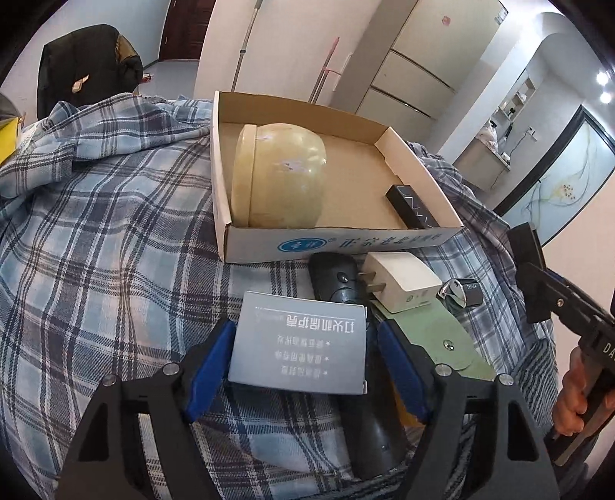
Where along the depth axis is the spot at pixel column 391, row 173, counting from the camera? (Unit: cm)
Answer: 29.2 cm
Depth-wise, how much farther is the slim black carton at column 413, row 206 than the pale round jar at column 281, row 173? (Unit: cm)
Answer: 12.4 cm
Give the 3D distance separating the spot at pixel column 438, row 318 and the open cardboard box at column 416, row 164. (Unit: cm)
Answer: 20.3 cm
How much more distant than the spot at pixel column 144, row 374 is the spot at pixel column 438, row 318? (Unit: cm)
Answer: 6.4 cm
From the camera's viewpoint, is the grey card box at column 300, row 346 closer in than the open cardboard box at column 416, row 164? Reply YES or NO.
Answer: YES
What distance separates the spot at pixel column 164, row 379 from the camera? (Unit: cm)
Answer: 6.4 cm
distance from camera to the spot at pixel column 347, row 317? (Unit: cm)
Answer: 11.5 cm
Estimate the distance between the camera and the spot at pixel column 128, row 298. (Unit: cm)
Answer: 9.8 cm
